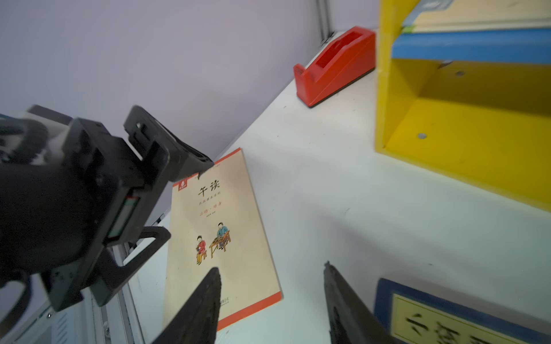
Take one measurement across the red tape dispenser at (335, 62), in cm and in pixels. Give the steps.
Physical size: about 8.3 cm
Edges: (325, 47), (349, 84)
Size in the image = sqrt((349 - 325)^2 + (84 - 47)^2) = 44 px
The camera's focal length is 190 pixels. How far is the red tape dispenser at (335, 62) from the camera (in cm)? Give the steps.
Depth = focal length * physical size / size in the image = 190 * 8.3 / 44 = 35.8 cm
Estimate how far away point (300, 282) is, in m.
0.221
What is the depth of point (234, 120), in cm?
45.7
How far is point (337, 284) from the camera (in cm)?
7.9
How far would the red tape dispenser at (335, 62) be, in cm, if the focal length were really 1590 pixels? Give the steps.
Depth = focal length * physical size / size in the image = 1590 * 8.3 / 44 = 299.9 cm
